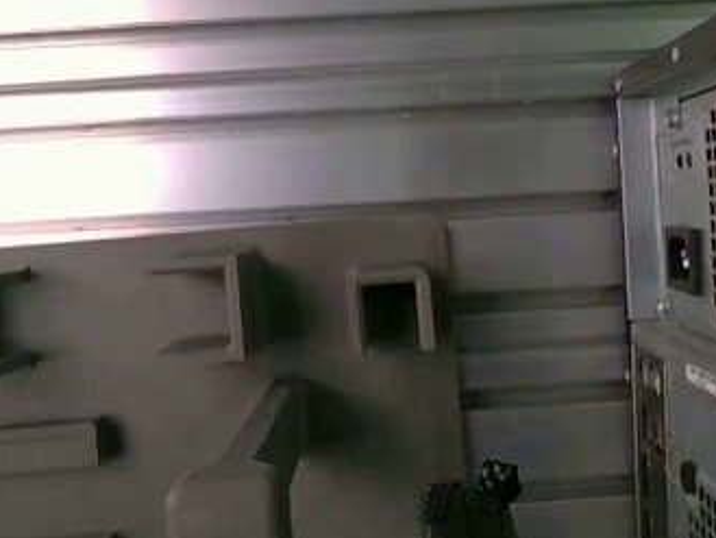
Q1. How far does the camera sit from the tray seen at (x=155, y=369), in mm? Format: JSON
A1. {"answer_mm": 358}

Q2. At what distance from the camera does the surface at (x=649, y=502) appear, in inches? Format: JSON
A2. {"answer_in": 13.4}

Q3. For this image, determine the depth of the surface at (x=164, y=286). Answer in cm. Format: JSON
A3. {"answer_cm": 35.5}

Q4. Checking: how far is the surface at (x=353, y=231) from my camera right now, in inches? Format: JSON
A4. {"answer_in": 13.9}

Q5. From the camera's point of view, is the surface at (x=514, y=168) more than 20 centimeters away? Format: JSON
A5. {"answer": true}

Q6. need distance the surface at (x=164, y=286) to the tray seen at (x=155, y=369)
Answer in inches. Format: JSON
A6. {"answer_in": 1.3}

